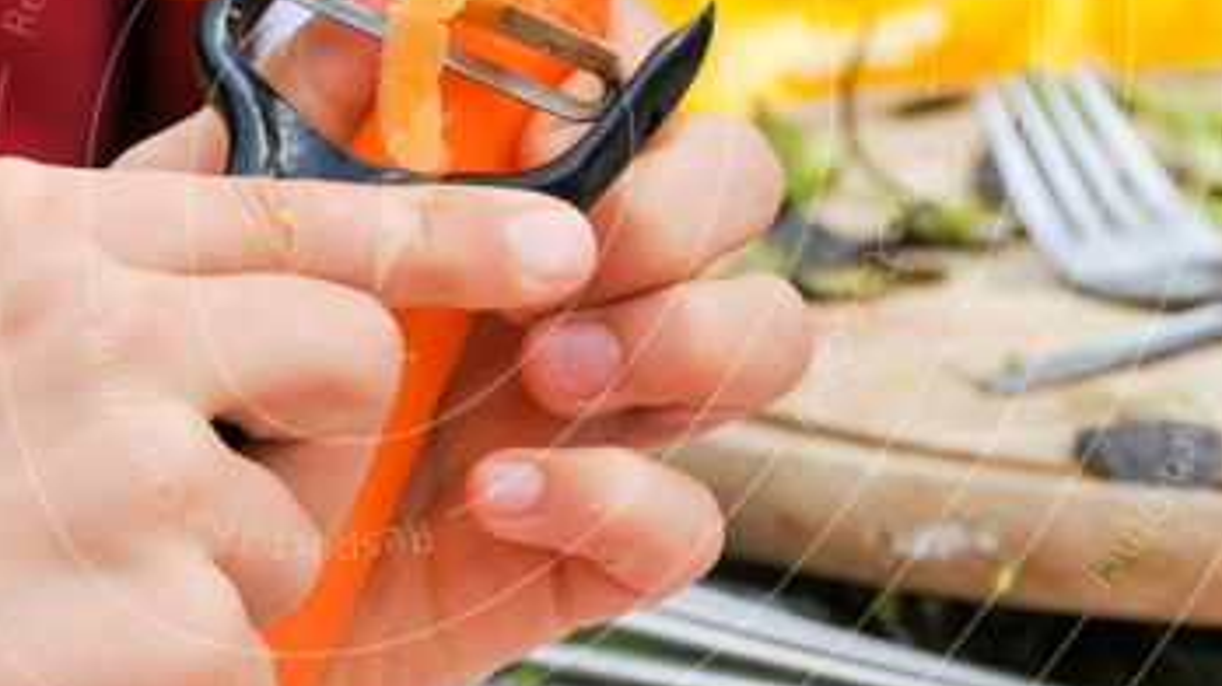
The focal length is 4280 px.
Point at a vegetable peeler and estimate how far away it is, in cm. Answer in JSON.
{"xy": [512, 22], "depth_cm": 61.0}
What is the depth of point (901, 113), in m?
0.82
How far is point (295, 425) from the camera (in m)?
0.60
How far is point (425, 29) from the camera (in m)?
0.61
